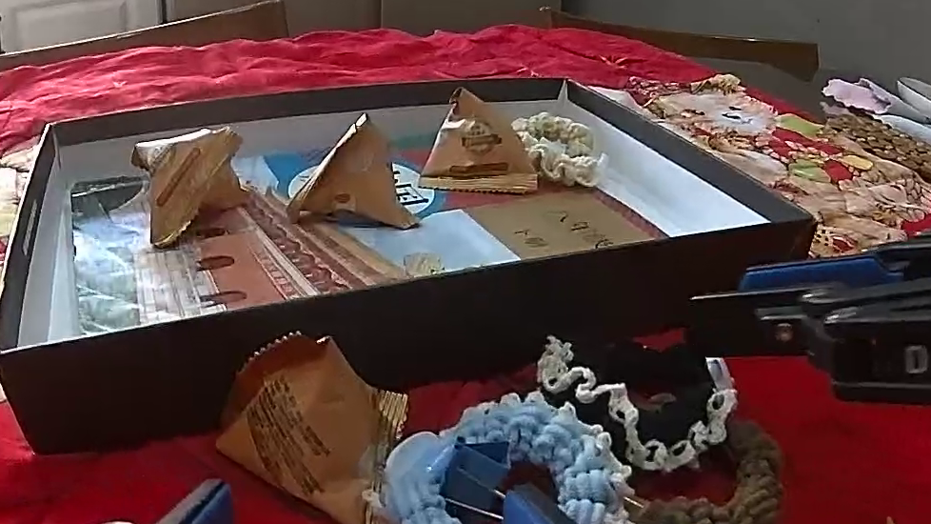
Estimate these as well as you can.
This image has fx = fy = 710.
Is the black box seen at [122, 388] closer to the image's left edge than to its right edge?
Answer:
Yes
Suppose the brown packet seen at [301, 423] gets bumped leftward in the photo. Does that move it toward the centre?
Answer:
No
